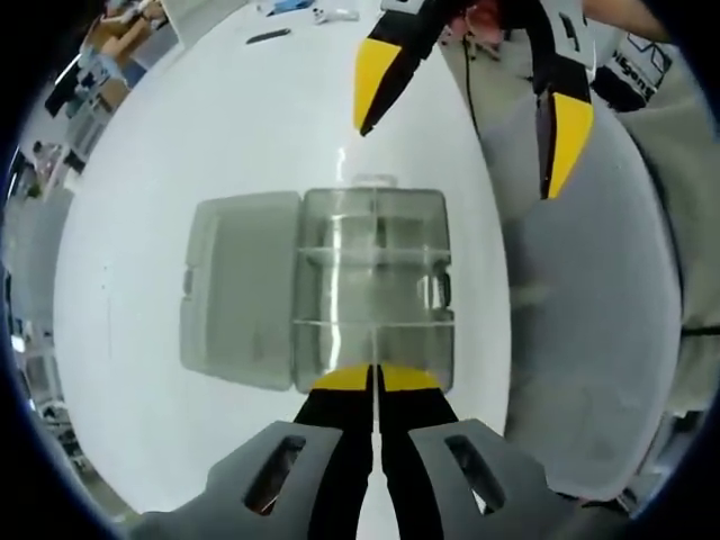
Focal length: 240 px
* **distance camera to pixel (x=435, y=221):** 202 mm
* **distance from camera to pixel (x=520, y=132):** 218 mm
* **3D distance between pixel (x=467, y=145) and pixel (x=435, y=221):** 140 mm
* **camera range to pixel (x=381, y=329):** 206 mm
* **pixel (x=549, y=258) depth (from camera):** 213 mm
